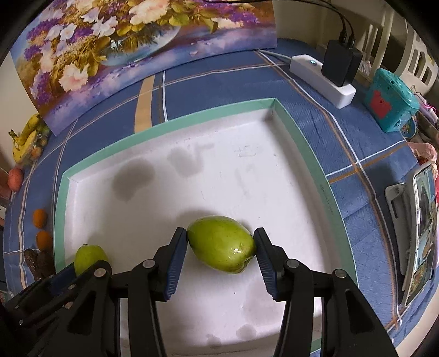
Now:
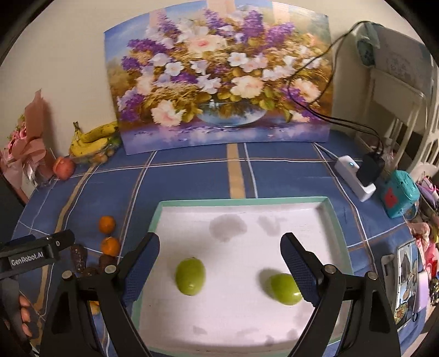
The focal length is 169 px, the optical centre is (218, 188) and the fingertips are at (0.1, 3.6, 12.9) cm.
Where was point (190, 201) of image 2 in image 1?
[86, 162]
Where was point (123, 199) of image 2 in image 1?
[50, 184]
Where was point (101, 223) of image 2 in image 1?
[34, 219]
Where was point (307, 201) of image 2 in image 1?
[244, 110]
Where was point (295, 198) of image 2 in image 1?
[222, 107]
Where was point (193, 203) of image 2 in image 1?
[91, 161]
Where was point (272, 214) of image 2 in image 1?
[190, 141]
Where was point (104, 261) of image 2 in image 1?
[41, 258]
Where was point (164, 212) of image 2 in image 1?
[72, 184]
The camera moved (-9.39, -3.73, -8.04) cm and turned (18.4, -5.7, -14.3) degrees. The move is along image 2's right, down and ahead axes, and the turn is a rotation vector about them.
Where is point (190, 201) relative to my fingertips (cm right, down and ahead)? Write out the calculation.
In image 1: (86, 162)
Lens distortion: too large to triangulate
Estimated depth ≈ 26.1 cm
Right of the camera = (x − centre x) × depth / focal length = (190 − 218) × 26.1 / 169 = -4.3 cm
Down from the camera = (y − centre y) × depth / focal length = (201 − 188) × 26.1 / 169 = 2.0 cm
From the fingertips = (right, down, depth) − fingertips = (-4.3, 2.0, 26.1) − (0.1, 3.6, 12.9) = (-4.4, -1.6, 13.2) cm
If I closed now, would that point be between the fingertips? no
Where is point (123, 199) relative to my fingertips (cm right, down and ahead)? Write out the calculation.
In image 1: (50, 184)
Lens distortion: too large to triangulate
Estimated depth ≈ 30.9 cm
Right of the camera ≈ -19.6 cm
Down from the camera ≈ 2.2 cm
From the fingertips = (right, down, depth) − fingertips = (-19.6, 2.2, 30.9) − (0.1, 3.6, 12.9) = (-19.7, -1.4, 18.0) cm
If I closed now, would that point be between the fingertips? no
